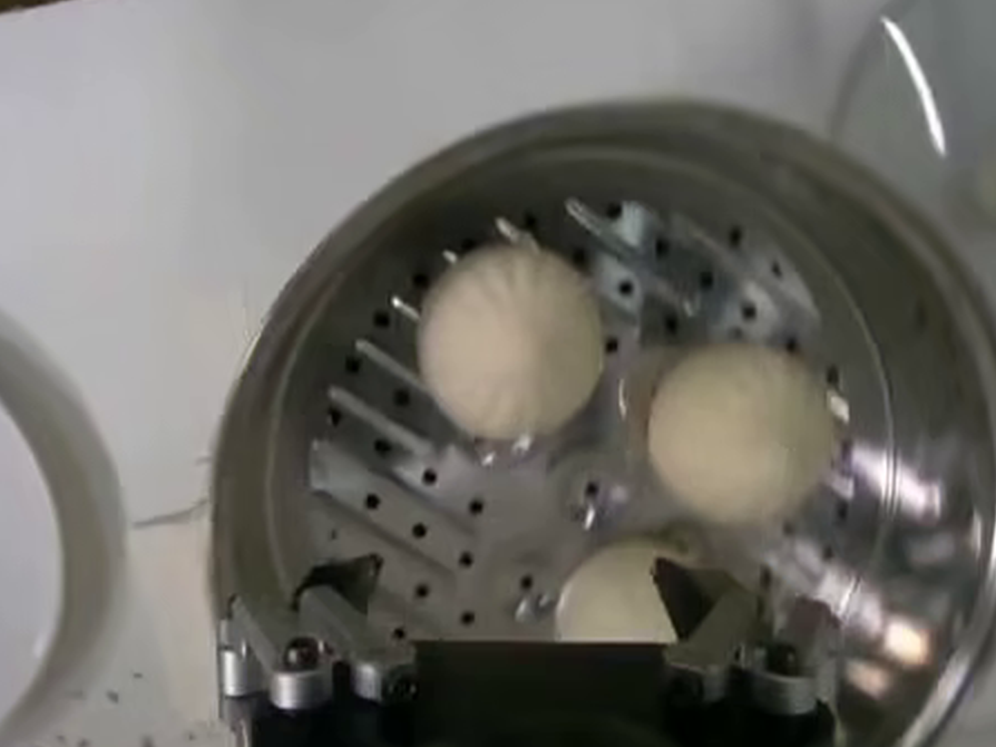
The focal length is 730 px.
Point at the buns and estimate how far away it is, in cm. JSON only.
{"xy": [513, 340], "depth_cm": 27.0}
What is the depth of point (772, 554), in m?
0.343
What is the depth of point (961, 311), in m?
0.259
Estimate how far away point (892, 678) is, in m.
0.299
